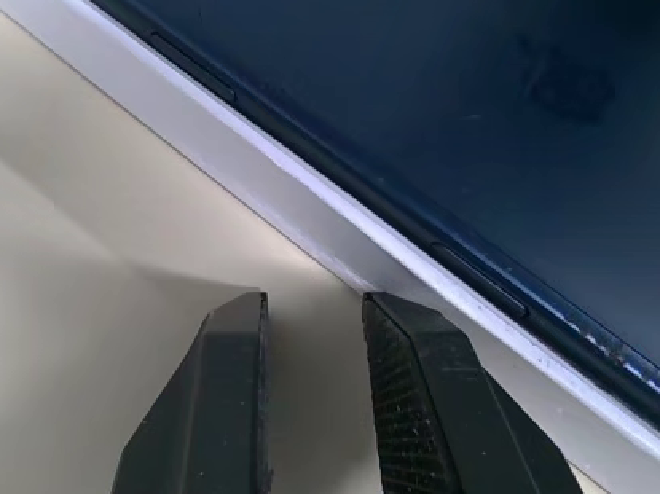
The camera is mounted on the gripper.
Distance, the surface at (619,317) to the shallow white box at (275,192), in cm? Tell me briefly.
5.1 cm or so.
Find the distance between the shallow white box at (275,192) and the camera. In cm, please. Tell me briefly.
Roughly 9.6 cm from the viewpoint.
Checking: how far is the surface at (230,29) from my camera right now, in cm? Tell me briefly.
About 9.1 cm from the camera.
